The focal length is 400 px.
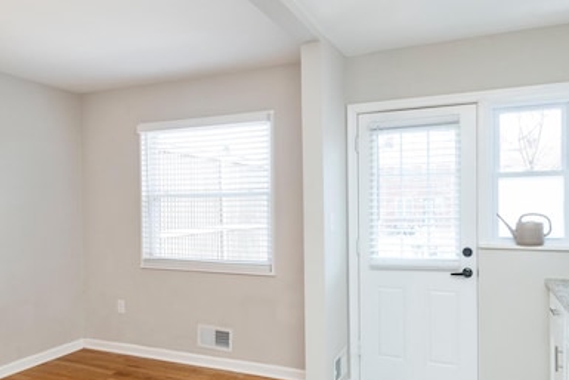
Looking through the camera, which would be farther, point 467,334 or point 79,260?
point 79,260

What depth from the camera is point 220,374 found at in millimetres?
3467

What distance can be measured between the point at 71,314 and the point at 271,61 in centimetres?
317

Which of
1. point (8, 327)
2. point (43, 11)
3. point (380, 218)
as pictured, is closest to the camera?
point (43, 11)

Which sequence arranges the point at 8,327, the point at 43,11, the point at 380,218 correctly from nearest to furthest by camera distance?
the point at 43,11
the point at 380,218
the point at 8,327

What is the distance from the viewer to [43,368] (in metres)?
3.73

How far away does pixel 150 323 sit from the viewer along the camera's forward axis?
3915 millimetres

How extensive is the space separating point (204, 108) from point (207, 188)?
720 mm

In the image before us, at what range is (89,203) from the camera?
4.27 meters

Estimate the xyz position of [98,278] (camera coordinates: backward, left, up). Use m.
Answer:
(-4.21, 1.88, -0.91)

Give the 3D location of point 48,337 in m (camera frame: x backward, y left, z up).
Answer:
(-3.94, 2.22, -1.40)

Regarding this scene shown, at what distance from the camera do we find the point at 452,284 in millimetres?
2723

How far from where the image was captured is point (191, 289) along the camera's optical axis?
3737 mm

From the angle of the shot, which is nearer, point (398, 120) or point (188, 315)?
point (398, 120)

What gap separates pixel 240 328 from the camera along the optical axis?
3522 millimetres

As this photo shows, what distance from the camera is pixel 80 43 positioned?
2.96 metres

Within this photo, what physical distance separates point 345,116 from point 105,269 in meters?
2.87

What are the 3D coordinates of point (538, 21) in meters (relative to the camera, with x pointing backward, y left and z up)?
(-2.42, -1.57, 1.04)

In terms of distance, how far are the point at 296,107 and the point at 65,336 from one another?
126 inches

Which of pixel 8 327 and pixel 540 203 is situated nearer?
pixel 540 203

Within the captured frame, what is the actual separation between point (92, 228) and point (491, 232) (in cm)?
373

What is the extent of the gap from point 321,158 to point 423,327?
141cm

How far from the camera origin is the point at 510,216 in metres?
2.63
